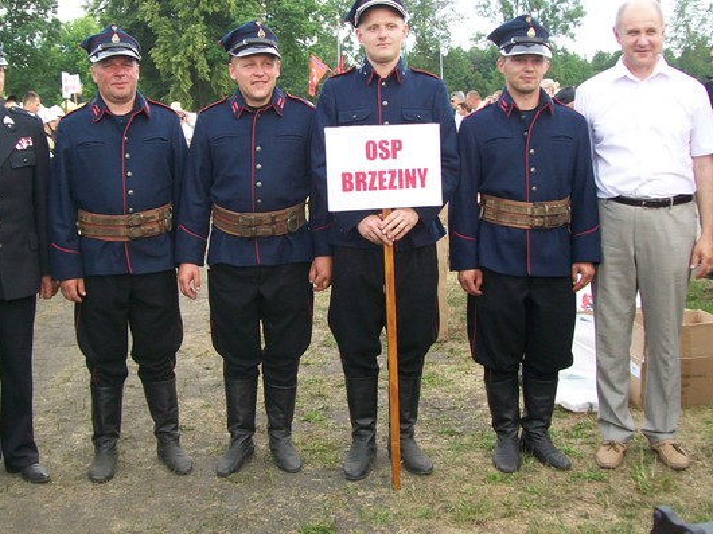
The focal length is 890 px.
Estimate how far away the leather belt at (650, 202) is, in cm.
351.8
